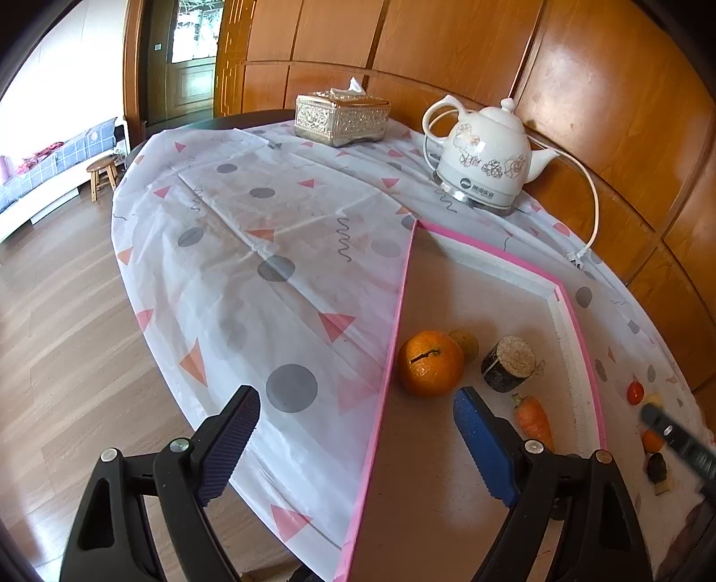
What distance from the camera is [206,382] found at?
0.530 ft

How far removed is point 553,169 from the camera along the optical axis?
0.369m

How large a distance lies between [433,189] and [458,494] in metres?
0.379

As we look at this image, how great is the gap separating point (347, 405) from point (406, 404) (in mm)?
36

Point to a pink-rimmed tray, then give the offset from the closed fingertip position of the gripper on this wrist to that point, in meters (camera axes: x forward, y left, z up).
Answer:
(527, 267), offset (0.124, -0.187, 0.082)

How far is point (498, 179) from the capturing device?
0.340m

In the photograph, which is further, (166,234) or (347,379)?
(166,234)

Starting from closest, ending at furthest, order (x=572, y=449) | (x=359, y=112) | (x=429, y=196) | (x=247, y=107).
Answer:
(x=572, y=449) < (x=429, y=196) < (x=359, y=112) < (x=247, y=107)

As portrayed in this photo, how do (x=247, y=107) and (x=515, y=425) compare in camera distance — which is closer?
(x=515, y=425)

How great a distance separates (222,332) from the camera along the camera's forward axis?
17.2cm

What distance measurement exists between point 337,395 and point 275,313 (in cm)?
7.2

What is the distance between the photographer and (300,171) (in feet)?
1.136

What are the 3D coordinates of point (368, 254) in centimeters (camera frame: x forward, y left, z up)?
(25.0, -1.1, 5.2)

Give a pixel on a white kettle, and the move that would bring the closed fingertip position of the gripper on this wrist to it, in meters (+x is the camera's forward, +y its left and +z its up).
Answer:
[485, 157], offset (0.196, -0.191, 0.262)

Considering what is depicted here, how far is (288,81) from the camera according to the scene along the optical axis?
695 millimetres

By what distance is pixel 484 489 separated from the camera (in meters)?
0.130

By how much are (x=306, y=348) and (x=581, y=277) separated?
1.223 ft

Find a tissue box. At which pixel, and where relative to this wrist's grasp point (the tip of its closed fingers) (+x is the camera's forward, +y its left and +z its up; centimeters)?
(342,117), offset (27.4, 2.3, 38.1)

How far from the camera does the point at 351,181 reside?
334mm

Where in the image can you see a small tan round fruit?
[465, 344]

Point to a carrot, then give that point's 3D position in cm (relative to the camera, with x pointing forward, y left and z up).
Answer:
[532,419], at (14.9, -12.0, -7.3)

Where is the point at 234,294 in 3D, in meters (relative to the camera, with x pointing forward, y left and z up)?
(0.190, 0.090, 0.012)
